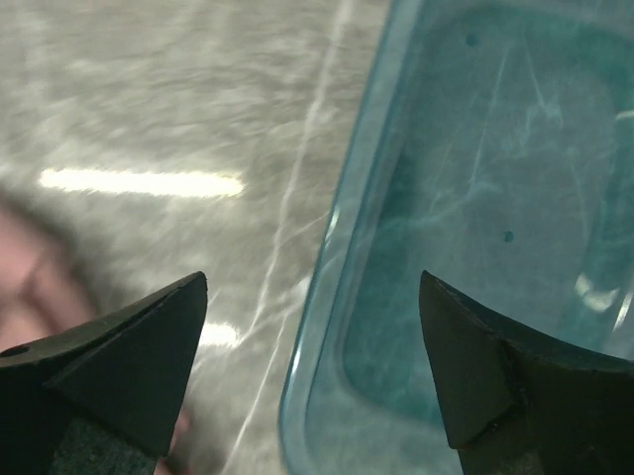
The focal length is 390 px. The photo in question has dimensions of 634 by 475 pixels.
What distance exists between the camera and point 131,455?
9.3 centimetres

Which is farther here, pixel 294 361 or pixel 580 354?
pixel 294 361

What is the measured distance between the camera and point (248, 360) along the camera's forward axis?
0.911 ft

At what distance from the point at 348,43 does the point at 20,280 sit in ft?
0.82

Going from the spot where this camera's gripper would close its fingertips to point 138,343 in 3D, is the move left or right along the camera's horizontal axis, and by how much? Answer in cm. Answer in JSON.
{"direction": "left", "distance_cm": 4.1}

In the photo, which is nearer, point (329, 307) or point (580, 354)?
point (580, 354)

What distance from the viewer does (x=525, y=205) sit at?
269mm

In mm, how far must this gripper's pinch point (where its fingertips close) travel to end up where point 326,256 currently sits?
121

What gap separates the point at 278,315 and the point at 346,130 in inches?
5.33

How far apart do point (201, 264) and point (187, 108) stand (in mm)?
105

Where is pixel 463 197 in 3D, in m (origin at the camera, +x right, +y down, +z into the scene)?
(0.095, -0.026, 0.267)

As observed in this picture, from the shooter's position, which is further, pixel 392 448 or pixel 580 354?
pixel 392 448

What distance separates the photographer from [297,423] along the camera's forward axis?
284 mm

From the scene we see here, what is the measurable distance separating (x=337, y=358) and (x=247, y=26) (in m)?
0.23

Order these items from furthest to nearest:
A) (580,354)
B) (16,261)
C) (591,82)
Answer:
1. (591,82)
2. (16,261)
3. (580,354)

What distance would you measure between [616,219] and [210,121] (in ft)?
0.94

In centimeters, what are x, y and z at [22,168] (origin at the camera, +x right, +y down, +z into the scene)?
(-20.4, -4.5, 26.0)

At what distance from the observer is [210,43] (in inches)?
9.95

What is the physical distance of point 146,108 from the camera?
0.26m

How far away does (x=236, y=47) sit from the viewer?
253mm

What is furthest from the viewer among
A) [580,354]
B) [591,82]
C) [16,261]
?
[591,82]

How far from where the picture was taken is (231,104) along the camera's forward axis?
257 millimetres

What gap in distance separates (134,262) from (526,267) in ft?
0.90

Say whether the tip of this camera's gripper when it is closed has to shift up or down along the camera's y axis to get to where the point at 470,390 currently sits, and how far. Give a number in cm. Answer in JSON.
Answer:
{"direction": "down", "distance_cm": 2.0}

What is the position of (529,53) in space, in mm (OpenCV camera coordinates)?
(136, -121, 257)

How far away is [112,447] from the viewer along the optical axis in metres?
0.09

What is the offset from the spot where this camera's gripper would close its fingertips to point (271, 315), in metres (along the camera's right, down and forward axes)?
(-0.032, 0.037, 0.125)
